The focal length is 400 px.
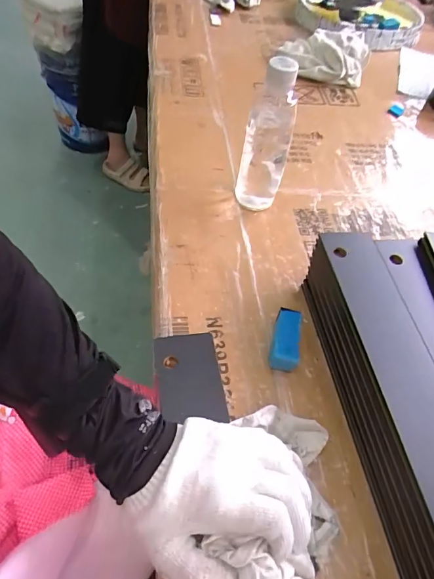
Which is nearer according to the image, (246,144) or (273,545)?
(273,545)

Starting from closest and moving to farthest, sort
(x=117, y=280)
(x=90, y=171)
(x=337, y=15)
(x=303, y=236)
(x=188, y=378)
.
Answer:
(x=188, y=378) → (x=303, y=236) → (x=337, y=15) → (x=117, y=280) → (x=90, y=171)

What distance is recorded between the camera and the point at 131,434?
11.88 inches

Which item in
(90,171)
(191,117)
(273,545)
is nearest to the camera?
(273,545)

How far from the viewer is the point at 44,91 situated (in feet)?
4.957

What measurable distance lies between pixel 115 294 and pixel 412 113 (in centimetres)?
108.9

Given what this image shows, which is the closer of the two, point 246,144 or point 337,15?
point 246,144

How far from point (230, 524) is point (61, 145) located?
5.715 feet

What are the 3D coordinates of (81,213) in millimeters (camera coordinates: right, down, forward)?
(-527, -295, 1542)

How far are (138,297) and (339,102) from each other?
0.951 meters

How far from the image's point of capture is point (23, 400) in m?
0.280

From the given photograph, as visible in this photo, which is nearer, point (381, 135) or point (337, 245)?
point (337, 245)

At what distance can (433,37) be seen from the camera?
828mm

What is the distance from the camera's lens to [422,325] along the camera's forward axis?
43.0 cm

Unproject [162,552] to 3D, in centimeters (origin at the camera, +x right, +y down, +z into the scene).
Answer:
(-3.7, 17.9, 27.0)

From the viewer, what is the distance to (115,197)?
1.581 metres

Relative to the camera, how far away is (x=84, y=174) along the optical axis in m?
1.682

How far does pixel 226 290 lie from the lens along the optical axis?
1.541 feet

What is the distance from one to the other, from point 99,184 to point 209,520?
155.6 centimetres

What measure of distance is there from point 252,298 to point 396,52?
68.0 cm

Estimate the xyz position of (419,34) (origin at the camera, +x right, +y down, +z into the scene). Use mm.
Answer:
(422, -530, 824)

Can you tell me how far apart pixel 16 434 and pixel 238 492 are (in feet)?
0.795

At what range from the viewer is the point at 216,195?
55.3cm
